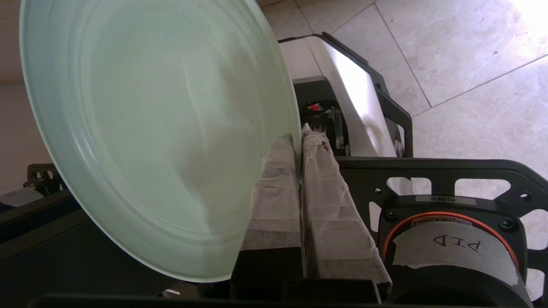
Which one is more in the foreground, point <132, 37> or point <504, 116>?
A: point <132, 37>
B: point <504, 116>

A: point <132, 37>

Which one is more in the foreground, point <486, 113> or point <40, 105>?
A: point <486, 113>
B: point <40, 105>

B: point <40, 105>

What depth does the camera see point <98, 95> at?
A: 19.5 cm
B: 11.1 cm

A: 19.5 cm

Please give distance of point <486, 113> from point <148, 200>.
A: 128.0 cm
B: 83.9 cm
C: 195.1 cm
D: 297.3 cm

B: 83.9 cm

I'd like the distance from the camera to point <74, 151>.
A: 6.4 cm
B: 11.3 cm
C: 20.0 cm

C: 20.0 cm

